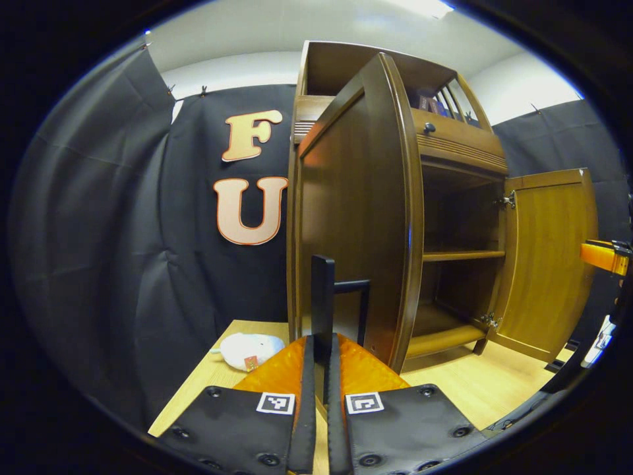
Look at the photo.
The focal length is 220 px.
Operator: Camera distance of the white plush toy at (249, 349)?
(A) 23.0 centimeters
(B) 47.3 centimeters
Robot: B
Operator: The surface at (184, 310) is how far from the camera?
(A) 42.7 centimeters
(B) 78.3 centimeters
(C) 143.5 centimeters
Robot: B
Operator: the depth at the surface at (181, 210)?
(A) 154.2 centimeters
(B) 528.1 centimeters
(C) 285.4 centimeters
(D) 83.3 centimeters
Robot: D
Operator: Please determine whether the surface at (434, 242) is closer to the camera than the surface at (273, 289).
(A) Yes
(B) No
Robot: A
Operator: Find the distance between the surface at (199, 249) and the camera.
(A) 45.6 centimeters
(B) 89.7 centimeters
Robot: B
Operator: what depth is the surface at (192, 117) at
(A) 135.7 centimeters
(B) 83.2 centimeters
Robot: B
